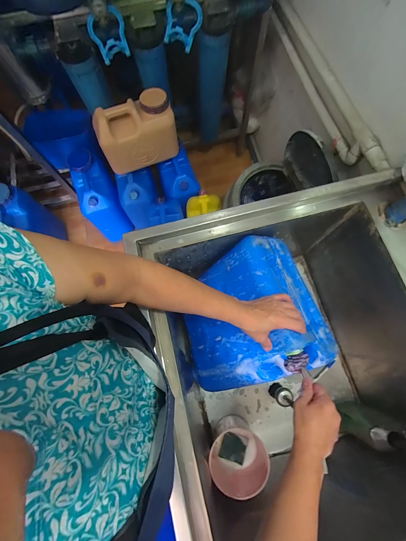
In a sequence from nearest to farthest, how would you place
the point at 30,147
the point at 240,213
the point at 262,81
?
the point at 240,213 < the point at 30,147 < the point at 262,81

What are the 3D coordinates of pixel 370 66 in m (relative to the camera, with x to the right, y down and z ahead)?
(0.547, -0.667, 0.770)

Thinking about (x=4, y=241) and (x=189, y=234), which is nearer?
(x=4, y=241)

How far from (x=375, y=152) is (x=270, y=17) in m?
0.724

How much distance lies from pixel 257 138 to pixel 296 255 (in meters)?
1.045

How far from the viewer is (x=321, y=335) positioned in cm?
51.0

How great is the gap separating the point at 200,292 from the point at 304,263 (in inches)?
26.32

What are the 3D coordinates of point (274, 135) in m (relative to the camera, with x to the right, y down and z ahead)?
(0.460, -0.862, 1.503)

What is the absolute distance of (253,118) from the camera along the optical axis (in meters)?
1.388

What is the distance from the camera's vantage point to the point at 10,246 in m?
0.192

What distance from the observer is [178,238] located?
1.804 feet

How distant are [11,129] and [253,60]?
1.072 meters

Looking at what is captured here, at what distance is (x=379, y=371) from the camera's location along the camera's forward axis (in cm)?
77.4

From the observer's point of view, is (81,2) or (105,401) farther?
(81,2)

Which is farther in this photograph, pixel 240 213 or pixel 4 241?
pixel 240 213

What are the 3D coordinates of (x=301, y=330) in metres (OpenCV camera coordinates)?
(0.191, 0.118, 0.458)

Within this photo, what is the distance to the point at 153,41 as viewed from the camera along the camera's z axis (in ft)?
2.855

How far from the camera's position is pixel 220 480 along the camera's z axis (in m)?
0.663

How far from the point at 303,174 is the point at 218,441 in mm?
925

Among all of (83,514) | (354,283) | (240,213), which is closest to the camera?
(83,514)

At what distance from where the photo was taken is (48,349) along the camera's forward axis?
18.7 centimetres

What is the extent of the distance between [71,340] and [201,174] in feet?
5.207

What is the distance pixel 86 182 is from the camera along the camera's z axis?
3.915 feet
